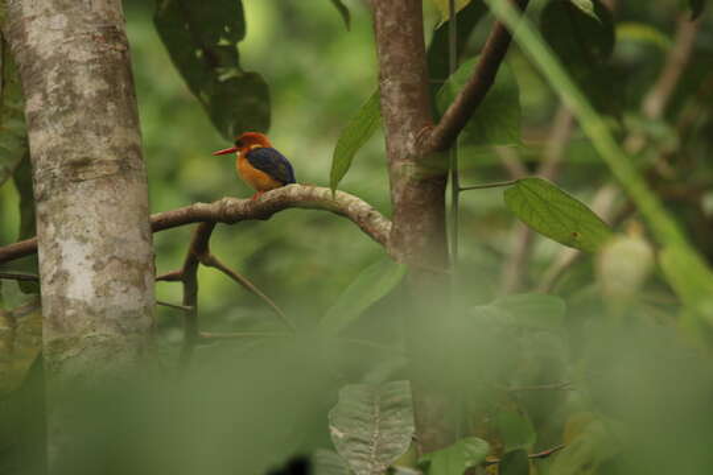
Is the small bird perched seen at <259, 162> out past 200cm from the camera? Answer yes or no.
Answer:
No
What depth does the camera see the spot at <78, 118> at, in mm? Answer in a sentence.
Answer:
The estimated depth of the spot at <78, 118> from the camera is 794mm.
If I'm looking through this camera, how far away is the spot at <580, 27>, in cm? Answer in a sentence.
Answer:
The spot at <580, 27> sits 94.2cm from the camera.
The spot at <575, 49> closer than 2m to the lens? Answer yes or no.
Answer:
Yes
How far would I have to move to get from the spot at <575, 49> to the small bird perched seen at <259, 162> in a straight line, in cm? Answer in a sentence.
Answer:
A string stretched from the spot at <575, 49> to the small bird perched seen at <259, 162> would measure 46.6cm.
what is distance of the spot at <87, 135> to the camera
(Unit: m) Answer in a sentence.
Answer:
The spot at <87, 135> is at a depth of 0.794m.
